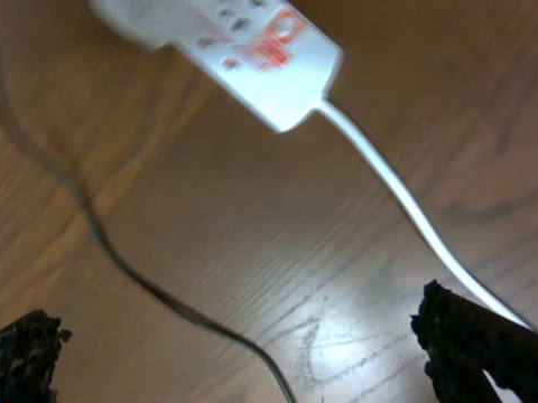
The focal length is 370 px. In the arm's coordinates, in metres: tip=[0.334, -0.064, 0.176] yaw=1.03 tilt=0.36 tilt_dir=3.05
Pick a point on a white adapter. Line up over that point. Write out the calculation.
White adapter: at (260, 48)
Where the gripper would land: (263, 220)
Offset right in the picture ≈ -0.002 m
Offset up in the picture ≈ 0.118 m
Picture right, in the arm's axes = (cos(yaw), sin(yaw)) = (cos(1.03), sin(1.03)) = (0.515, 0.857)
Picture up, in the arm's axes = (-sin(yaw), cos(yaw)) = (-0.857, 0.515)
Move = offset right × picture right + offset up × picture up = -0.002 × (0.515, 0.857) + 0.118 × (-0.857, 0.515) = (-0.102, 0.059) m
New position = tip + move = (0.334, -0.064) + (-0.102, 0.059) = (0.232, -0.005) m
Distance to move = √((-0.102)² + 0.059²) = 0.118 m
Lined up before moving (within 0.02 m)? 0.118 ≥ 0.02, so no
